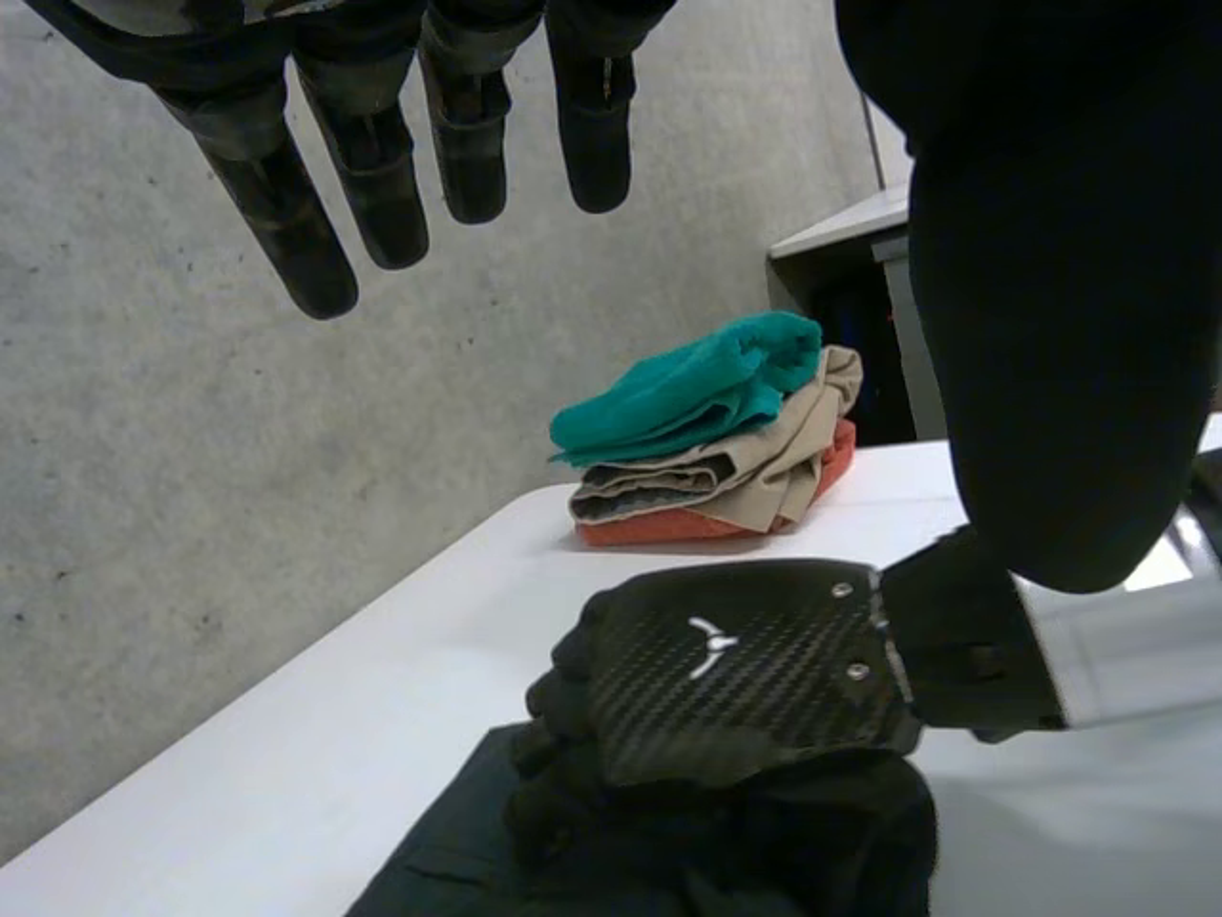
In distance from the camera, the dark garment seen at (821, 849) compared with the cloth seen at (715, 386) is closer.
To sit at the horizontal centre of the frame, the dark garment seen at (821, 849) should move left.
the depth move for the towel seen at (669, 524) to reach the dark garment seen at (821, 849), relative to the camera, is closer
